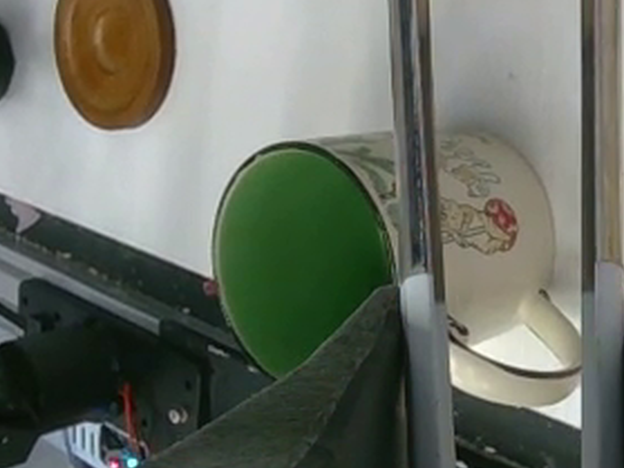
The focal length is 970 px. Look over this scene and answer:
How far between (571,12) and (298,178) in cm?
13.7

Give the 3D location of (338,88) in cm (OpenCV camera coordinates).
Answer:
(1.6, -7.6, 50.9)

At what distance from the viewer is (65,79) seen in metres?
0.662

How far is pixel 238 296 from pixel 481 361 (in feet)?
0.378

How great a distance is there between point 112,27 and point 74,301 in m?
0.189

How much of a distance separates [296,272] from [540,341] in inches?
4.38

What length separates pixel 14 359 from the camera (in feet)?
2.068

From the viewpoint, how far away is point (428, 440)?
0.124 meters

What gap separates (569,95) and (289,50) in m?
0.176

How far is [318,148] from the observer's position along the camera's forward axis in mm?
370

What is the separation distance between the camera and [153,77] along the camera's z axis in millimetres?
604

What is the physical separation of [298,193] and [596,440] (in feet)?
0.964

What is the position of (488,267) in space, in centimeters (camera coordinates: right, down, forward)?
(7.2, 1.4, 38.7)

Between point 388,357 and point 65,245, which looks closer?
point 388,357

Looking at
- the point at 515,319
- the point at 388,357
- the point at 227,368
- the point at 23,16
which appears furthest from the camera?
the point at 23,16

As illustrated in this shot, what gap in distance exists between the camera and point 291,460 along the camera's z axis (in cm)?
8.4

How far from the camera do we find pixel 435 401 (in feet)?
0.410

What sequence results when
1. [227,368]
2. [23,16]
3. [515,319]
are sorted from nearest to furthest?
[515,319], [227,368], [23,16]

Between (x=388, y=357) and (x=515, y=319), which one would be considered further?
(x=515, y=319)

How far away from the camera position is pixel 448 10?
17.77 inches

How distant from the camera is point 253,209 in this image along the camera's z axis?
1.356ft

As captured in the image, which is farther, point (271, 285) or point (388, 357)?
point (271, 285)

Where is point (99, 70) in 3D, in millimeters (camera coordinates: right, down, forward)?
(-128, -103, 645)
